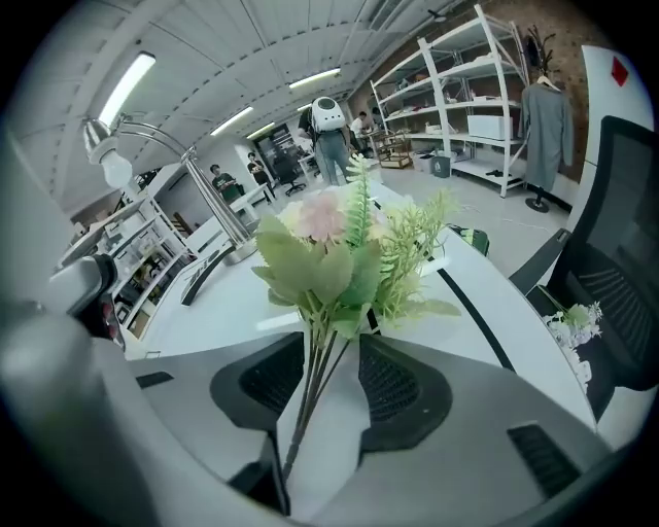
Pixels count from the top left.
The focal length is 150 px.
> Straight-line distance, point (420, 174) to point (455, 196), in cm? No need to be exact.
99 centimeters
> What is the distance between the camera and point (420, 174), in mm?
2181 millimeters
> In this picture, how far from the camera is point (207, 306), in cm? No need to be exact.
22 centimeters
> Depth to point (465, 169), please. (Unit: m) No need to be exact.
1.52 meters
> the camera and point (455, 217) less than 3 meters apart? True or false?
true
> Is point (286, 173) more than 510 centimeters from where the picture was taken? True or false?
false
